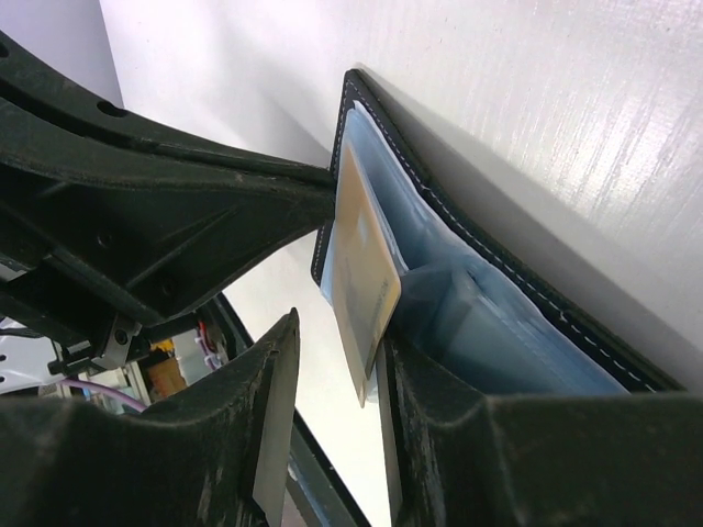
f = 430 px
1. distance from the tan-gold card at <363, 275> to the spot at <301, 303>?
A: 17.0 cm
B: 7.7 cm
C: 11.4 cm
C
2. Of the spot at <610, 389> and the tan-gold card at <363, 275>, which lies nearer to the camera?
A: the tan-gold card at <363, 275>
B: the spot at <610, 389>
B
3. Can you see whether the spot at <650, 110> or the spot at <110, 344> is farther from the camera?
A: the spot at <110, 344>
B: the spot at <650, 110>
A
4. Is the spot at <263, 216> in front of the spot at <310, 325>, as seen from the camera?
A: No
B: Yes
B
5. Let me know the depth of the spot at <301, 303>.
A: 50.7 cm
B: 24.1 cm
B
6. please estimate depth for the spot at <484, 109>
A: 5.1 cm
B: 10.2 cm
B
